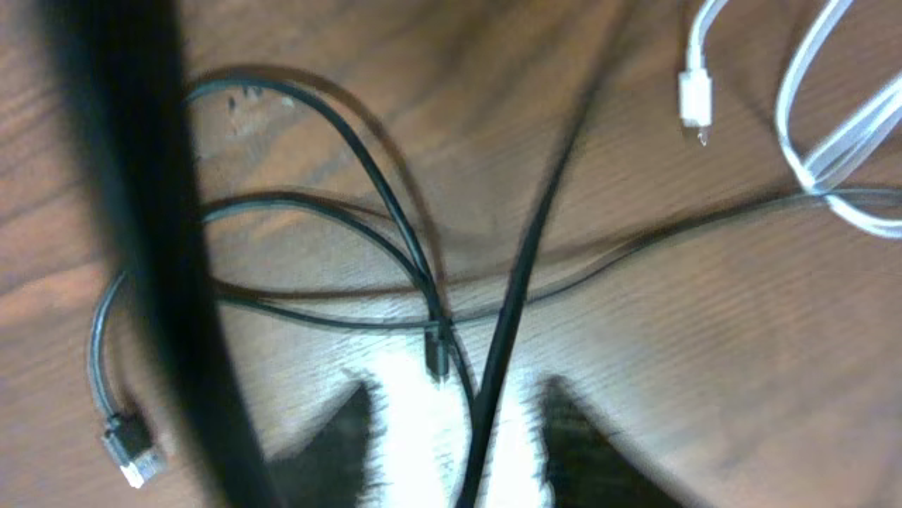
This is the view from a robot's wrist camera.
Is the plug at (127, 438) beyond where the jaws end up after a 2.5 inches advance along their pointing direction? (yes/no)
yes
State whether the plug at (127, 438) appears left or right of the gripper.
left
